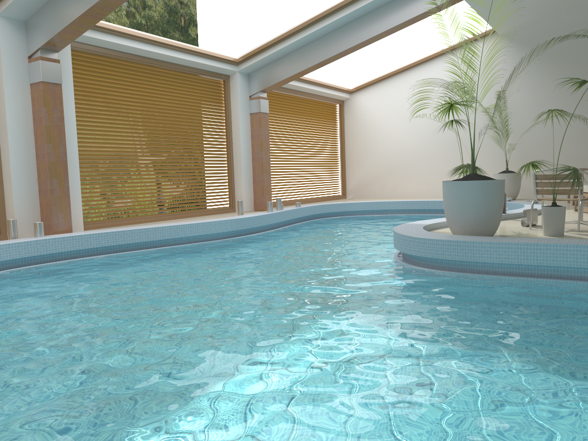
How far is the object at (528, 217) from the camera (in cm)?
667.6
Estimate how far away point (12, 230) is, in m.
6.75
